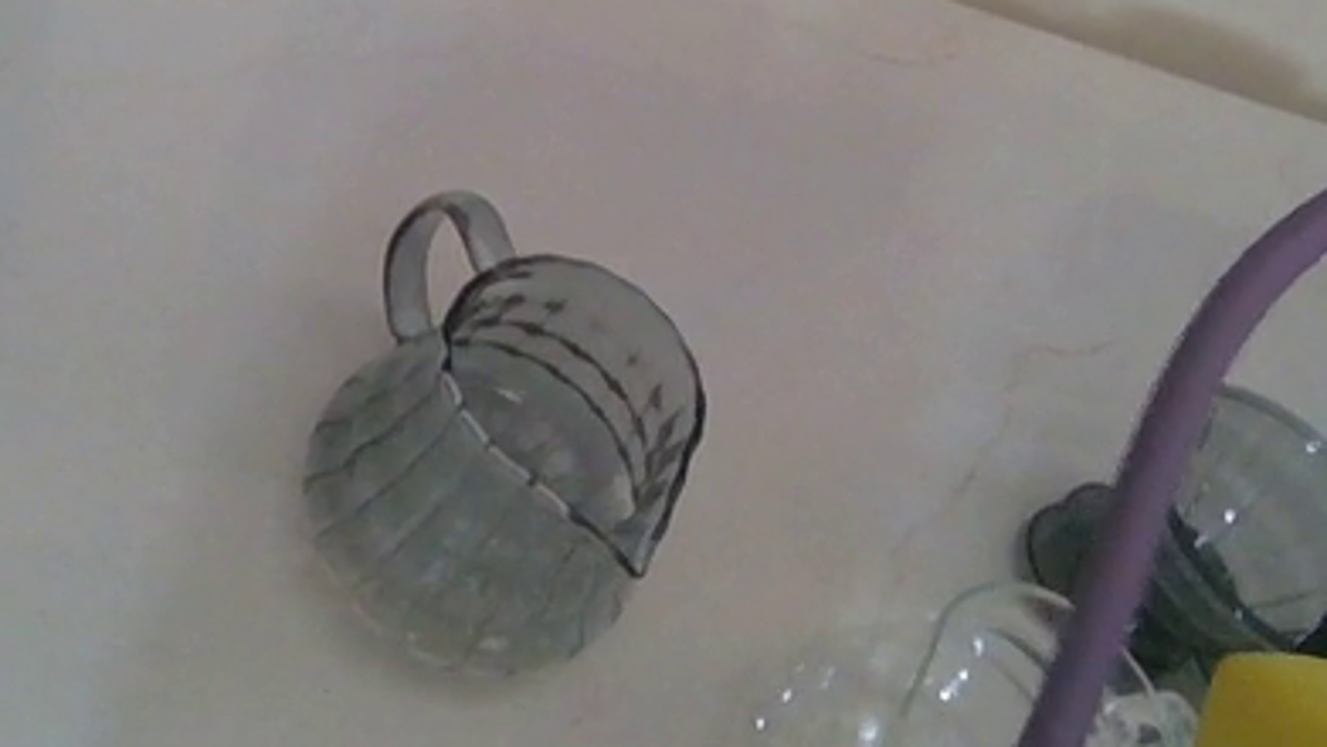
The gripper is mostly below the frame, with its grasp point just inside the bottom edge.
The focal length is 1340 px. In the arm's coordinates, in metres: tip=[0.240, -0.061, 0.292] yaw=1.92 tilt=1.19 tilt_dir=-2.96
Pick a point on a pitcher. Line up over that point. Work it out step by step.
Pitcher: pixel (493, 480)
Where the gripper would land: below the image
Gap right in the image ~ 0.069 m
Gap up in the image ~ 0.140 m
Image right, in the arm's axes = (cos(yaw), sin(yaw)) = (cos(1.92), sin(1.92)) = (-0.342, 0.940)
Image up, in the arm's axes = (-sin(yaw), cos(yaw)) = (-0.940, -0.342)
Move = gap right * image right + gap up * image up = 0.069 * (-0.342, 0.940) + 0.140 * (-0.940, -0.342) = (-0.155, 0.017) m
New position = tip + move = (0.240, -0.061) + (-0.155, 0.017) = (0.085, -0.044) m
Length of the move = sqrt((-0.155)**2 + 0.017**2) = 0.156 m
Lined up to begin with (within 0.02 m)? 0.156 >= 0.02, so no
